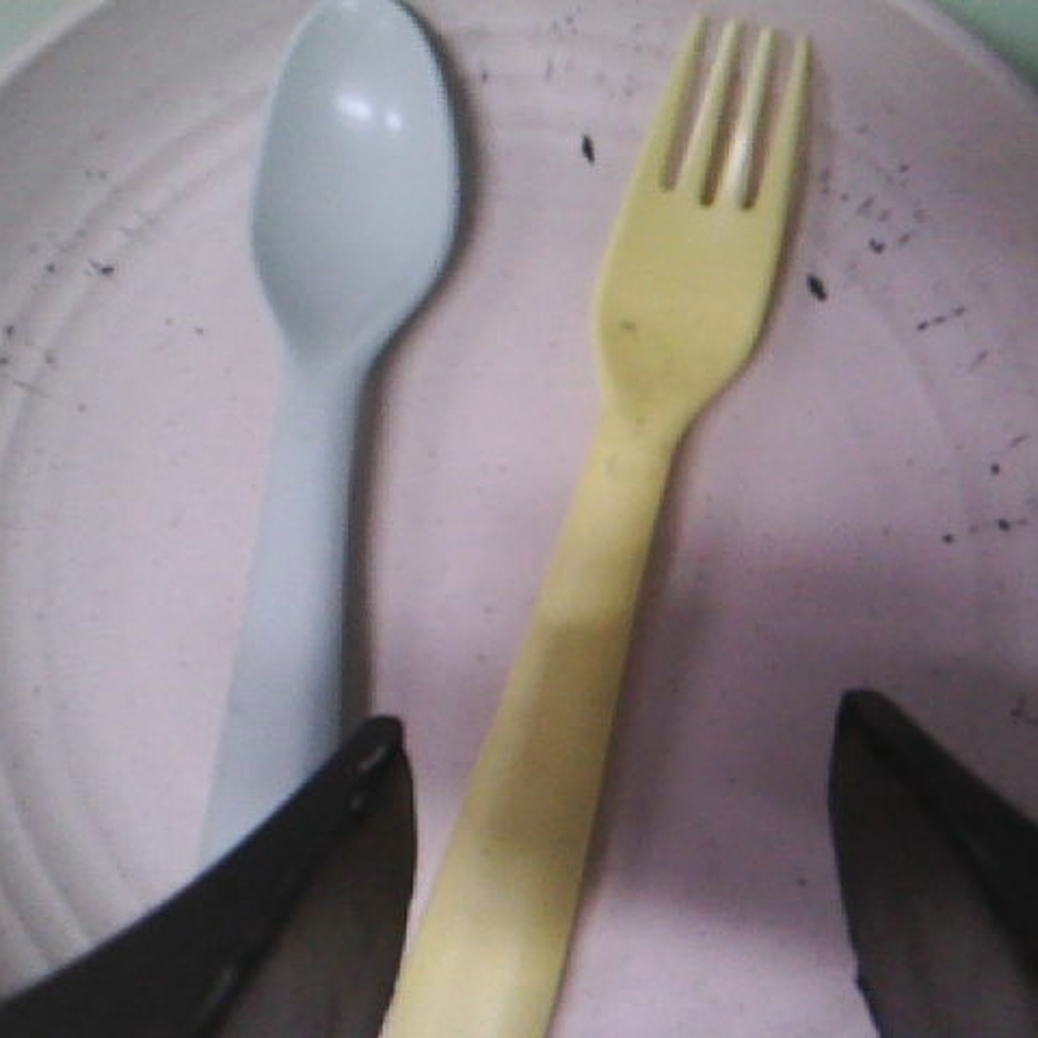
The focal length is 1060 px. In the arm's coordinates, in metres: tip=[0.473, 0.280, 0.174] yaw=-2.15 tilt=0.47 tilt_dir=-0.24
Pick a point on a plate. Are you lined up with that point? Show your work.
Plate: pixel (956, 498)
Going straight down, the gripper lands at: (680, 736)
Gap right in the image ≈ 0.039 m
Gap up in the image ≈ 0.033 m
Image right, in the arm's axes = (cos(yaw), sin(yaw)) = (cos(-2.15), sin(-2.15)) = (-0.547, -0.837)
Image up, in the arm's axes = (-sin(yaw), cos(yaw)) = (0.837, -0.547)
Move = gap right * image right + gap up * image up = 0.039 * (-0.547, -0.837) + 0.033 * (0.837, -0.547) = (0.006, -0.051) m
Goal = tip + move = (0.473, 0.280) + (0.006, -0.051) = (0.479, 0.229) m
Length of the move = sqrt(0.006^2 + (-0.051)^2) = 0.051 m
Lined up (within 0.02 m)? 0.051 >= 0.02, so no
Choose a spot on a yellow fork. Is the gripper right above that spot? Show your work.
Yellow fork: pixel (701, 221)
Going straight down, the gripper lands at: (680, 736)
Gap right in the image ≈ 0.006 m
Gap up in the image ≈ 0.072 m
Image right, in the arm's axes = (cos(yaw), sin(yaw)) = (cos(-2.15), sin(-2.15)) = (-0.547, -0.837)
Image up, in the arm's axes = (-sin(yaw), cos(yaw)) = (0.837, -0.547)
Move = gap right * image right + gap up * image up = 0.006 * (-0.547, -0.837) + 0.072 * (0.837, -0.547) = (0.057, -0.044) m
Goal = tip + move = (0.473, 0.280) + (0.057, -0.044) = (0.530, 0.236) m
Length of the move = sqrt(0.057^2 + (-0.044)^2) = 0.072 m
Lined up (within 0.02 m)? 0.072 >= 0.02, so no
